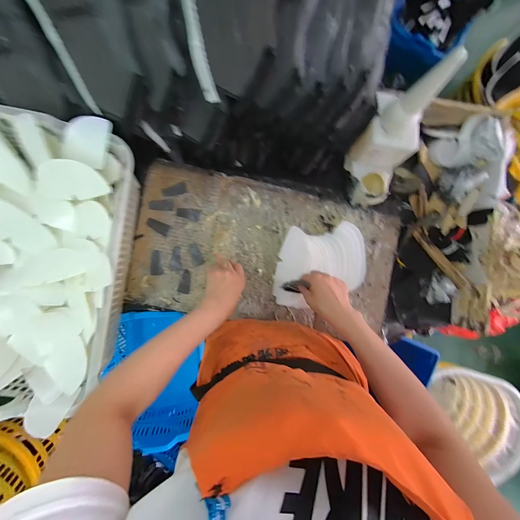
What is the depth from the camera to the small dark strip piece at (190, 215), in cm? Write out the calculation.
Edge pixels: (176, 212), (200, 216)
True size parallel to the image plane ~ 5.7 cm
Size in the image = sqrt((200 - 176)**2 + (216 - 212)**2) = 24 px
Focal length ~ 230 px
Depth = focal length * true size / size in the image = 230 * 5.7 / 24 = 54.6 cm
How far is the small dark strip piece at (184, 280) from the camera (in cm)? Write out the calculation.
Edge pixels: (188, 269), (182, 293)
True size parallel to the image plane ~ 5.6 cm
Size in the image = sqrt((188 - 182)**2 + (293 - 269)**2) = 25 px
Depth = focal length * true size / size in the image = 230 * 5.6 / 25 = 51.5 cm
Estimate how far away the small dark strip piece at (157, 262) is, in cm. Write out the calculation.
Edge pixels: (155, 249), (157, 275)
True size parallel to the image plane ~ 5.9 cm
Size in the image = sqrt((157 - 155)**2 + (275 - 249)**2) = 26 px
Depth = focal length * true size / size in the image = 230 * 5.9 / 26 = 52.2 cm
